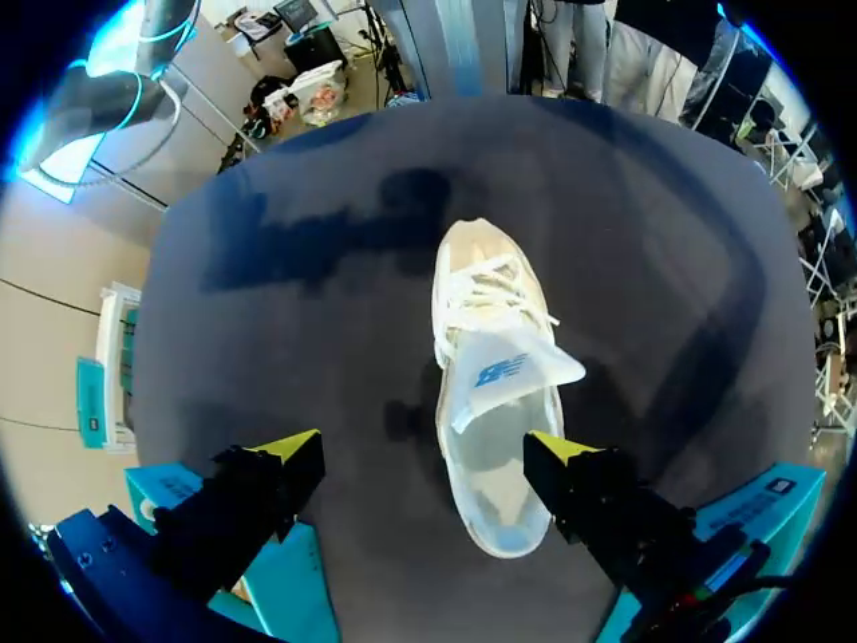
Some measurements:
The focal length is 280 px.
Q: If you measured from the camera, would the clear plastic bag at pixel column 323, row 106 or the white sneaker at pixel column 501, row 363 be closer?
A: The white sneaker, by the look of it.
